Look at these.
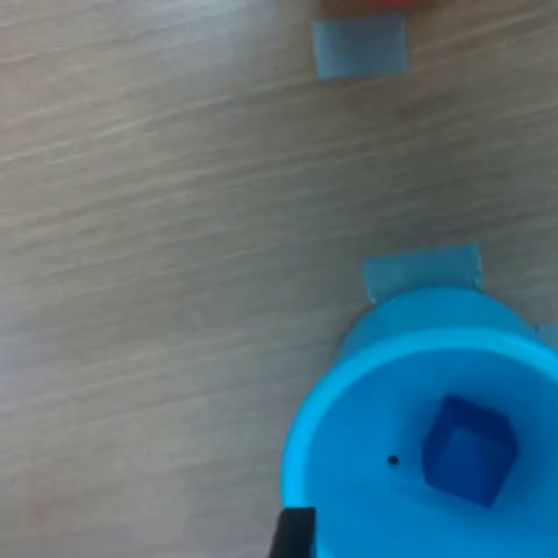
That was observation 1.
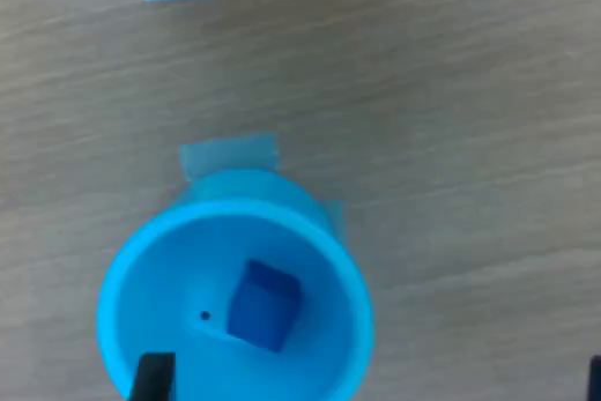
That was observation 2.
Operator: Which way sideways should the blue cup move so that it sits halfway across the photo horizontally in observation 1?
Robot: left
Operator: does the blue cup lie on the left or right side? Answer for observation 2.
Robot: left
